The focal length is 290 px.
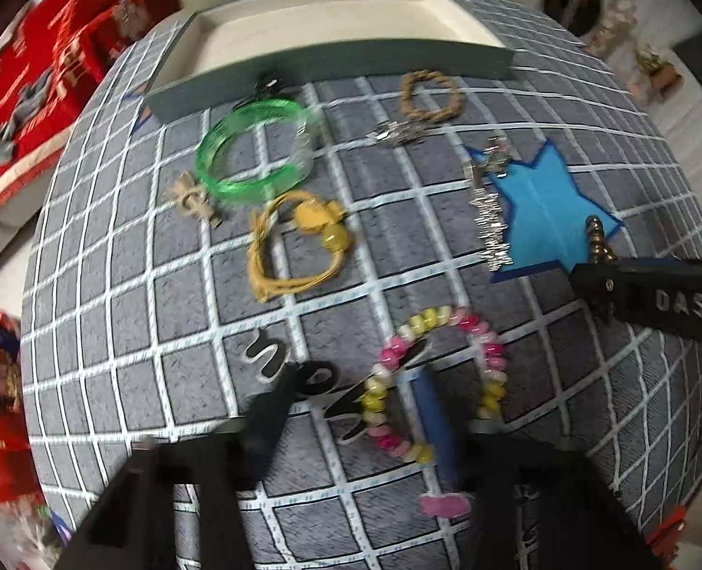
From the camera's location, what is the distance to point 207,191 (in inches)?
6.04

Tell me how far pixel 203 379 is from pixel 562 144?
285 millimetres

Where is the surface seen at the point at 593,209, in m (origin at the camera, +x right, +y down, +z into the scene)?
(0.169, -0.055, 0.150)

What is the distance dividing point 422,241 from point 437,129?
84mm

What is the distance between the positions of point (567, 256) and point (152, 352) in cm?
24.1

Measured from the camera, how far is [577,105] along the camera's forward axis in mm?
186

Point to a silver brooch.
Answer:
(396, 132)

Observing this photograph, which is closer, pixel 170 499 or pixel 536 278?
pixel 170 499

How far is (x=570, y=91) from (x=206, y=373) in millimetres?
394

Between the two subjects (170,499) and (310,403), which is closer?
(170,499)

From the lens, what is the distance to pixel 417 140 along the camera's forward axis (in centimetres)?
16.2

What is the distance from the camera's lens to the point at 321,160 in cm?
15.8

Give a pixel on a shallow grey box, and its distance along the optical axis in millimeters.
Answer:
[334, 54], 159 millimeters

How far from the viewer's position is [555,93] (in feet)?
0.617

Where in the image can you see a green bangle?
[258, 154]

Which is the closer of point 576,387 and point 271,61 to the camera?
point 576,387

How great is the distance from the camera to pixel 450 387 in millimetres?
123

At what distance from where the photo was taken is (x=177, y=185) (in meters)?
0.158

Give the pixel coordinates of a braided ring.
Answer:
[430, 97]

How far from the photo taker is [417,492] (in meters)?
0.109

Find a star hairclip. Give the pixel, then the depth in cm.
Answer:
[490,226], 14.5 cm

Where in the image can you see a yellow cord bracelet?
[296, 245]

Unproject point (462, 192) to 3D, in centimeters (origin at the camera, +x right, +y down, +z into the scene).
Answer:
(6.2, -5.2, 15.1)
